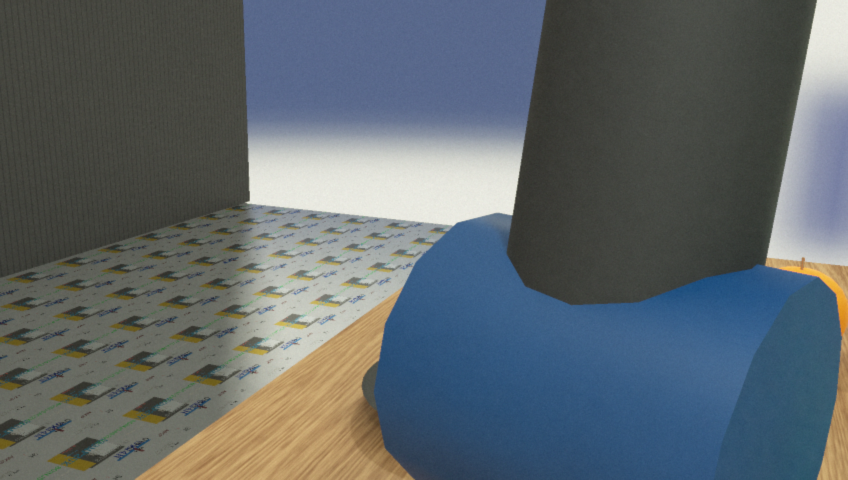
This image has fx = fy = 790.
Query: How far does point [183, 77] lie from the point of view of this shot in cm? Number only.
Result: 494.8
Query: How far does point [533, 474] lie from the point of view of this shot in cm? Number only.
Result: 19.1
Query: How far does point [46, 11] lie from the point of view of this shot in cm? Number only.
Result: 394.9
